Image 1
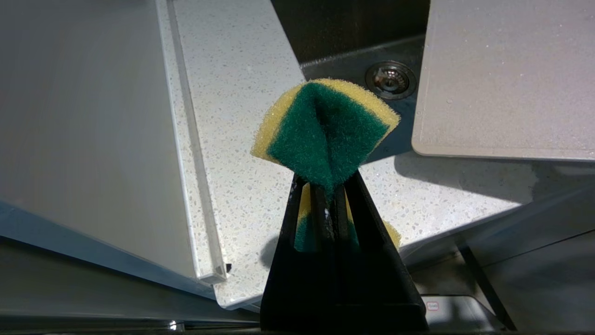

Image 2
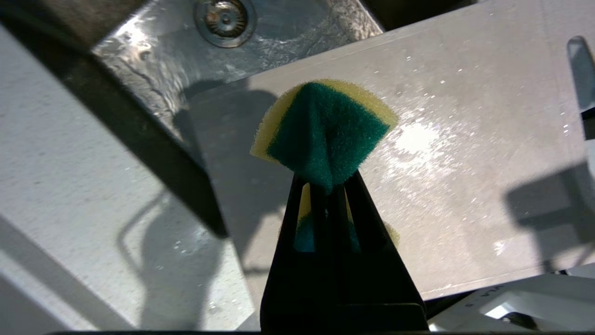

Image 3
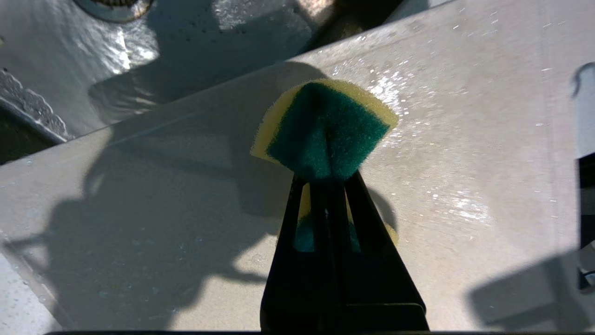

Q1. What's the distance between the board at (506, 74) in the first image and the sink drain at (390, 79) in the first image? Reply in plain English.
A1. Taking depth into account, the board at (506, 74) in the first image and the sink drain at (390, 79) in the first image are 0.439 metres apart.

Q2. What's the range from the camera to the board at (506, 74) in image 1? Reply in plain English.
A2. The distance between the lens and the board at (506, 74) in image 1 is 0.290 metres.

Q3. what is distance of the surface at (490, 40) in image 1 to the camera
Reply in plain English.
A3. Relative to the camera, the surface at (490, 40) in image 1 sits at a depth of 0.311 metres.

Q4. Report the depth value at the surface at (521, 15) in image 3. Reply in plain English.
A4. From the look of it, the surface at (521, 15) in image 3 is 0.150 metres from the camera.

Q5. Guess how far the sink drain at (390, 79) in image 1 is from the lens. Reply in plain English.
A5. The z-distance from the camera to the sink drain at (390, 79) in image 1 is 0.711 metres.

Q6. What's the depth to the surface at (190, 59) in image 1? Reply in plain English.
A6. The depth of the surface at (190, 59) in image 1 is 0.442 metres.

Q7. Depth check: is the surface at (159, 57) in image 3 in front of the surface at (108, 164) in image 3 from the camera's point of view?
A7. No

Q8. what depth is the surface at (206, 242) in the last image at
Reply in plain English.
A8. The surface at (206, 242) in the last image lies at roughly 0.188 metres from the camera.

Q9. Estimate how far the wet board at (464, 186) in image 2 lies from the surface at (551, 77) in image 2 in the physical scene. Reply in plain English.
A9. Straight-line distance, the surface at (551, 77) in image 2 to the wet board at (464, 186) in image 2: 0.116 metres.

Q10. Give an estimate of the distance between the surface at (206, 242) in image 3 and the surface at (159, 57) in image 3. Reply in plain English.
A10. Taking depth into account, the surface at (206, 242) in image 3 and the surface at (159, 57) in image 3 are 0.401 metres apart.

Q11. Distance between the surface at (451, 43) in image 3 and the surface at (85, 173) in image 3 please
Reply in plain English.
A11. Straight-line distance, the surface at (451, 43) in image 3 to the surface at (85, 173) in image 3: 0.216 metres.

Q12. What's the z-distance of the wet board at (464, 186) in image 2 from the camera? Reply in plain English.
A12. The wet board at (464, 186) in image 2 lies at roughly 0.279 metres from the camera.

